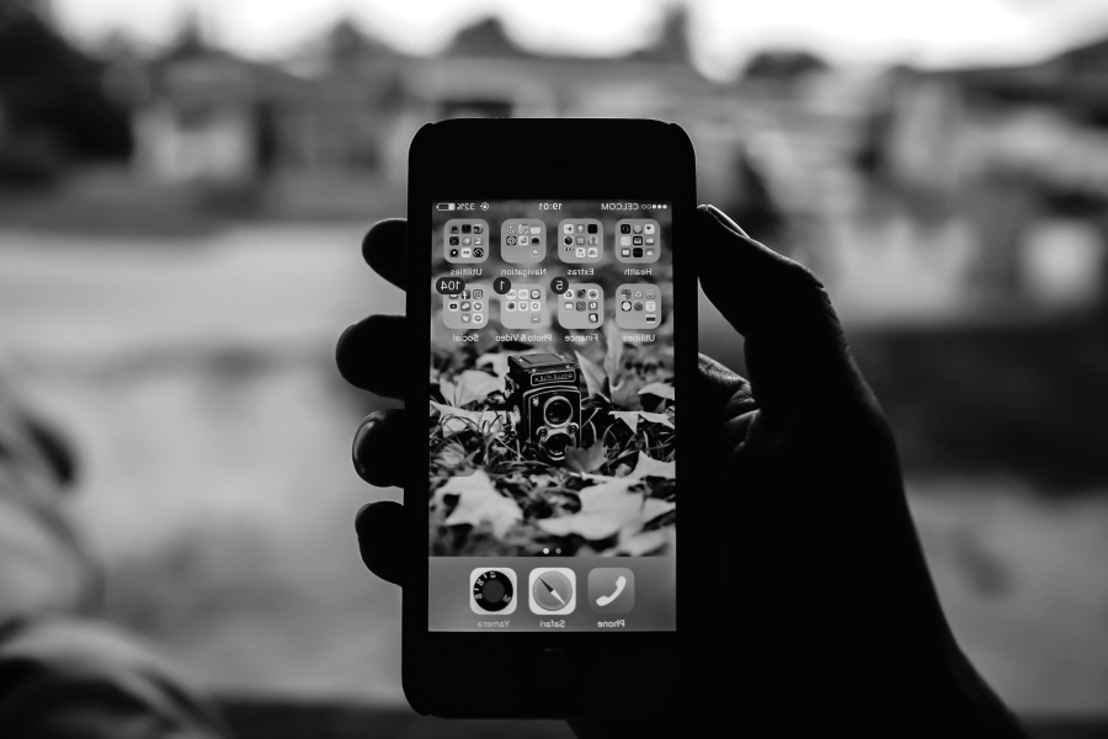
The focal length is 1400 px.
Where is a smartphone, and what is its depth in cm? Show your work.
Position in the image: (550, 415)
Endpoints: (541, 716), (555, 120)
Size in pixels = sqrt((555 - 541)**2 + (716 - 120)**2) = 596 px
Physical size ~ 12.3 cm
Depth = focal length * physical size / size in pixels = 1400 * 12.3 / 596 = 28.9 cm
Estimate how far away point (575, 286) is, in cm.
29.3
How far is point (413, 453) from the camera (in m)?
0.287
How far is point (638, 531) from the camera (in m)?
0.287
